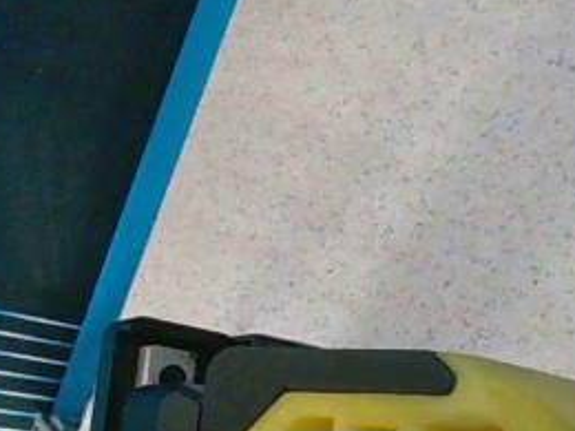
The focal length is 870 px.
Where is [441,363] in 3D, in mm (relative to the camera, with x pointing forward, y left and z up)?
(110, -20, -19)

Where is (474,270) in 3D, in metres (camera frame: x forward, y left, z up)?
(0.456, -0.097, -0.029)

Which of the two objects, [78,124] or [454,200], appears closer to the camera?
[454,200]

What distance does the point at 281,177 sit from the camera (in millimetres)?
600

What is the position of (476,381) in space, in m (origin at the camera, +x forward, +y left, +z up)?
(0.107, -0.023, -0.021)

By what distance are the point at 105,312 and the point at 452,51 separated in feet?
1.328

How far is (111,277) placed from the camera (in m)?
0.767

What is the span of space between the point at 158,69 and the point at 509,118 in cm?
38.6

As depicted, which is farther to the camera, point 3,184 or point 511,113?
point 3,184

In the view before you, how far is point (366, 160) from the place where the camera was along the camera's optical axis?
0.541m

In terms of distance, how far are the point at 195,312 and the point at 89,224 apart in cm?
17.9

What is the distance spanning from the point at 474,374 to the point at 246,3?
0.615m

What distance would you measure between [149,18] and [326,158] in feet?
0.860

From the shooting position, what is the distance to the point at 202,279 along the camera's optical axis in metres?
0.641

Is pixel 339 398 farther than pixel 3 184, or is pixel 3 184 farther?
pixel 3 184

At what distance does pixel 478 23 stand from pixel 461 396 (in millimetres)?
423

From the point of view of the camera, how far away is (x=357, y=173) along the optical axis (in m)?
0.545

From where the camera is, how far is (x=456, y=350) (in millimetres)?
450

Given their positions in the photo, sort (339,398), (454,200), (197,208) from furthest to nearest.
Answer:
(197,208)
(454,200)
(339,398)

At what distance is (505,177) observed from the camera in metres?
0.458

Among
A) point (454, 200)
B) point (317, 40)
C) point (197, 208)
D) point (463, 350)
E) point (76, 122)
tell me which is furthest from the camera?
point (76, 122)

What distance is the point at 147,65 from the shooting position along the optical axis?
759 mm

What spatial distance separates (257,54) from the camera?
660 mm
